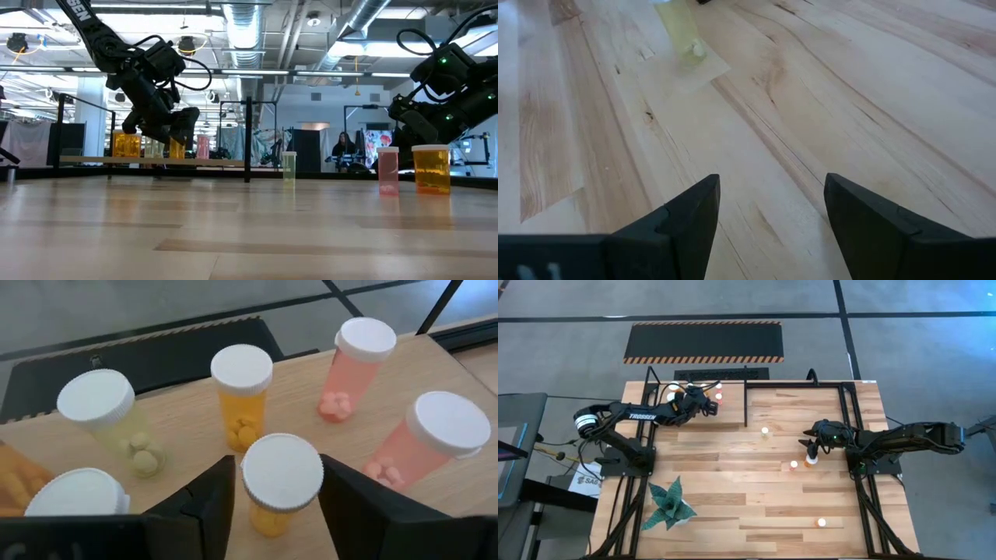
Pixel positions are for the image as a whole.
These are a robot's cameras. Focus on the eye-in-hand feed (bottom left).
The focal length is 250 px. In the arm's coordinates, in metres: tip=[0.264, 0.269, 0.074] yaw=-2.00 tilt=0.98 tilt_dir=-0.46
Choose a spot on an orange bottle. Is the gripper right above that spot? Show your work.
Orange bottle: pixel (281, 483)
Going straight down, the gripper lands at: (274, 466)
Gap right in the picture ≈ -0.002 m
Gap up in the picture ≈ -0.017 m
Picture right, in the arm's axes = (cos(yaw), sin(yaw)) = (cos(-2.00), sin(-2.00)) = (-0.416, -0.909)
Picture up, in the arm's axes = (-sin(yaw), cos(yaw)) = (0.909, -0.416)
Move = gap right · picture right + gap up · picture up = -0.002 · (-0.416, -0.909) + (-0.017) · (0.909, -0.416) = (-0.015, 0.009) m
New position = tip + move = (0.264, 0.269) + (-0.015, 0.009) = (0.249, 0.278) m
Distance to move = √((-0.015)² + 0.009²) = 0.017 m
Lined up (within 0.02 m)? 0.017 < 0.02, so yes
